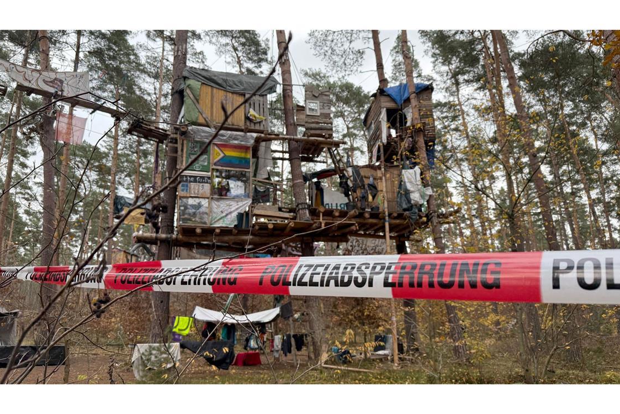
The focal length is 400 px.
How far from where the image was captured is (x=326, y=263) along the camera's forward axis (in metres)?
3.88

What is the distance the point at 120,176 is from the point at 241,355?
1758 centimetres

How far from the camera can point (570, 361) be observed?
10.0m

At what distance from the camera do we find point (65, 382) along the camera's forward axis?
544cm

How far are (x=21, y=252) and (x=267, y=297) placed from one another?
17726 mm

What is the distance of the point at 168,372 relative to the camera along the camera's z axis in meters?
8.00

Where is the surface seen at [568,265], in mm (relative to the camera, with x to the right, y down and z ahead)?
(1772, 400, 2737)

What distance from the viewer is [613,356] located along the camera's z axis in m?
9.99

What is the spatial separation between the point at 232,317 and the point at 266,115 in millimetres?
11043

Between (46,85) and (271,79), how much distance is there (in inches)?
242

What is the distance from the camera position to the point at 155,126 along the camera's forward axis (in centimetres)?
1412

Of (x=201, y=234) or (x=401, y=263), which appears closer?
(x=401, y=263)

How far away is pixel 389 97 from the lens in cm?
1620

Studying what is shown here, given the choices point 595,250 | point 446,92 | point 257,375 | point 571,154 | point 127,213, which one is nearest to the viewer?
point 127,213

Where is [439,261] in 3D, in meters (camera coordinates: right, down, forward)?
(1.05, 0.45, 3.26)

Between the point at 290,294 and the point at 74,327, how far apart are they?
243 centimetres

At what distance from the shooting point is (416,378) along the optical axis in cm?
911

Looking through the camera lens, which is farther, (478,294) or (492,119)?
(492,119)

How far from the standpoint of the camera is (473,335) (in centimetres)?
953

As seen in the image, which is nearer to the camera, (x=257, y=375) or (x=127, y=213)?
(x=127, y=213)

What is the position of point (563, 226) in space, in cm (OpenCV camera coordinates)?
(1852, 141, 2923)

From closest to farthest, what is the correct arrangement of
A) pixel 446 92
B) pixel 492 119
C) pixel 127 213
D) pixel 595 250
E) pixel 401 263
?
pixel 127 213 → pixel 595 250 → pixel 401 263 → pixel 492 119 → pixel 446 92

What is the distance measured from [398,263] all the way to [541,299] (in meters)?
1.09
